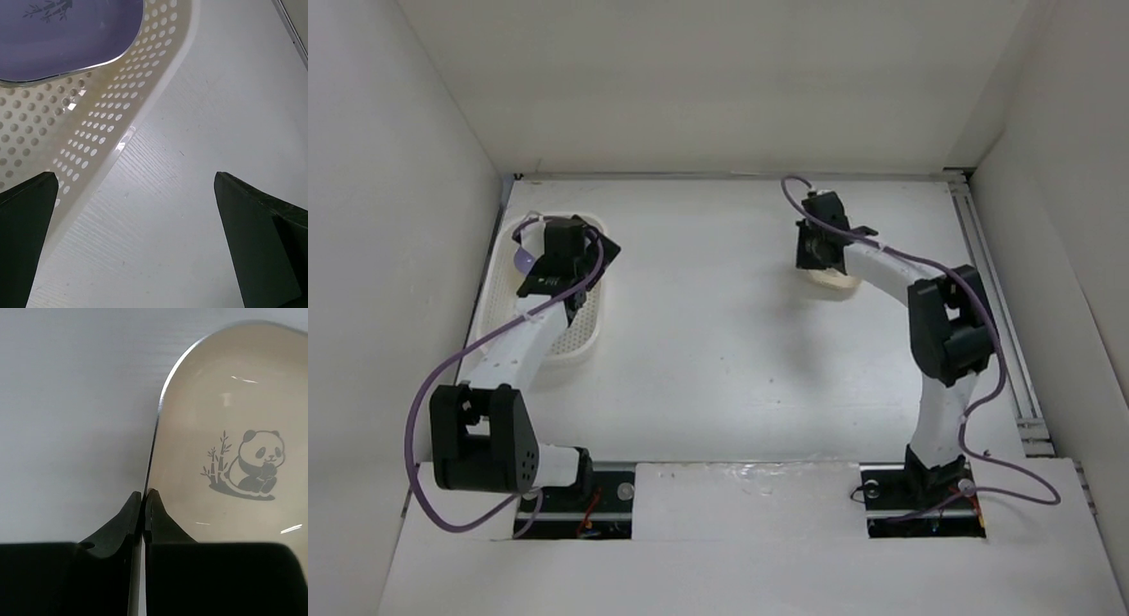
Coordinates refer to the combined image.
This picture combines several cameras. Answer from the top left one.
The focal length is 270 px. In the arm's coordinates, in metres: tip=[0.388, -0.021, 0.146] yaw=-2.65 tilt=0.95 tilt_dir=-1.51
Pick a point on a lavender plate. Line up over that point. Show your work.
Lavender plate: pixel (27, 21)
Spot straight below the gripper: (103, 167)
Error right in the picture ≈ -0.044 m
Error up in the picture ≈ 0.103 m
Picture right, in the arm's axes = (cos(yaw), sin(yaw)) = (cos(-2.65), sin(-2.65)) = (-0.882, -0.472)
Picture up, in the arm's axes = (-sin(yaw), cos(yaw)) = (0.472, -0.882)
Move = error right · picture right + error up · picture up = -0.044 · (-0.882, -0.472) + 0.103 · (0.472, -0.882) = (0.087, -0.070) m
New position = tip + move = (0.388, -0.021) + (0.087, -0.070) = (0.475, -0.091) m
Length of the move = √(0.087² + (-0.070)²) = 0.112 m
Already lined up (within 0.02 m)? 0.112 ≥ 0.02, so no
